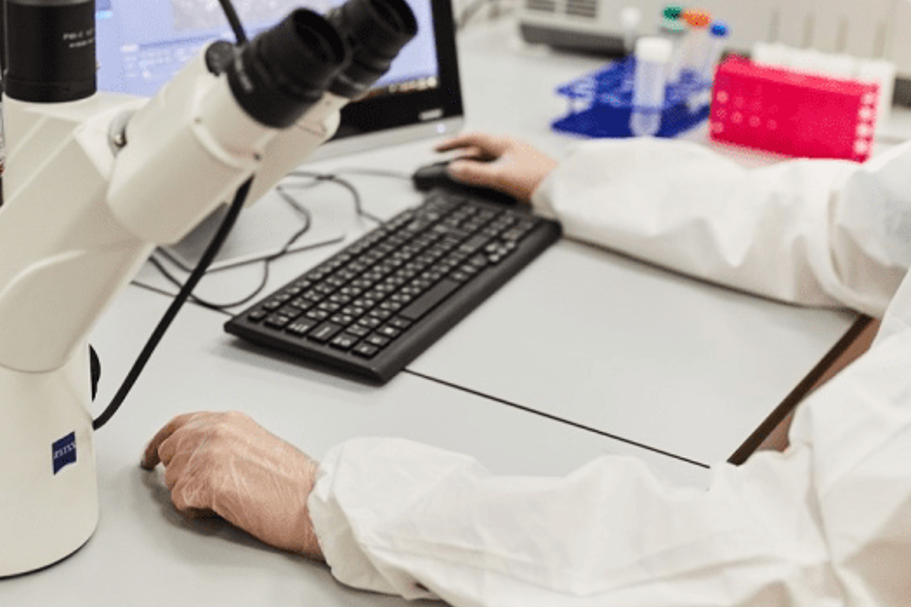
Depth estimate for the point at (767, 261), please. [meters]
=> 1.45
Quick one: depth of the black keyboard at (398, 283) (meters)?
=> 1.41
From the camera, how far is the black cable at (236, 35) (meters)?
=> 1.00
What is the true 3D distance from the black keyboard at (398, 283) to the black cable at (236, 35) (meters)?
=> 0.46
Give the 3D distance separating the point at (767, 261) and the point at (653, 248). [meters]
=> 0.09
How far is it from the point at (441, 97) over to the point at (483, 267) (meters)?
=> 0.25
